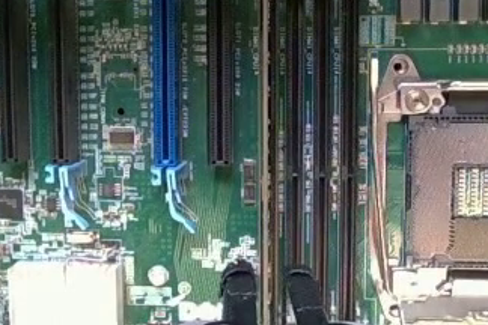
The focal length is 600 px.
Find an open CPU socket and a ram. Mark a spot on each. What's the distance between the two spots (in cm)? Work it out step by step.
Open CPU socket: pixel (475, 188), depth: about 22.2 cm
Ram: pixel (268, 127), depth: about 22.5 cm
Difference in the image plane: about 8.1 cm
Depth difference = 22.5 - 22.2 = 0.3 cm
Total distance = sqrt(difference in the image plane^2 + depth difference^2) = sqrt(8.1^2 + 0.3^2) = 8.1 cm
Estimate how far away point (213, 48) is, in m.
0.224
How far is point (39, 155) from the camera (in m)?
0.238
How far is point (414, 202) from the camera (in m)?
0.224
